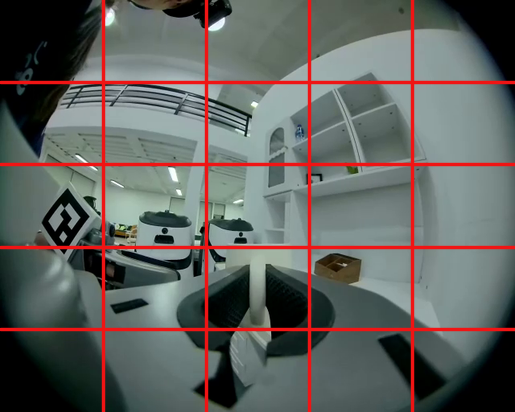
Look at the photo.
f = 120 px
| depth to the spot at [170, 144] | 2125 millimeters |
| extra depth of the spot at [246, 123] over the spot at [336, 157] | 1766 millimeters |
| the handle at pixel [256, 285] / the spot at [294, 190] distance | 706 millimeters |
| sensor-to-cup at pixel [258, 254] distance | 118 millimeters |
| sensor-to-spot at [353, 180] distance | 487 millimeters |
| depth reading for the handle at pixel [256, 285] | 98 millimeters |
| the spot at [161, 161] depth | 2615 millimeters |
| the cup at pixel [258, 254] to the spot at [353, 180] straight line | 609 millimeters |
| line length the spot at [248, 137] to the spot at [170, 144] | 1701 millimeters |
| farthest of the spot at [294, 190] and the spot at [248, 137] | the spot at [248, 137] |
